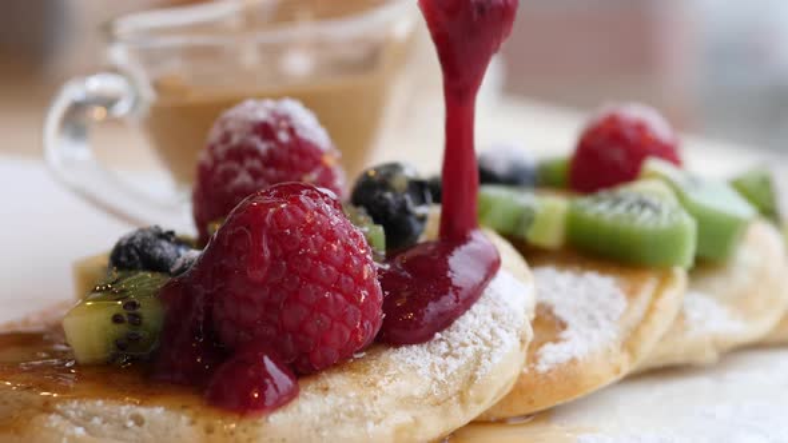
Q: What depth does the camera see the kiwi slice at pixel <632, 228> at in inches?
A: In this image, the depth of the kiwi slice at pixel <632, 228> is roughly 8.9 inches.
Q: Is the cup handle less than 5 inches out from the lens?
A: No.
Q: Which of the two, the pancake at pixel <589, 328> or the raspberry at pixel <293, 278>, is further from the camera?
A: Between the pancake at pixel <589, 328> and the raspberry at pixel <293, 278>, the object deeper in the scene is the pancake.
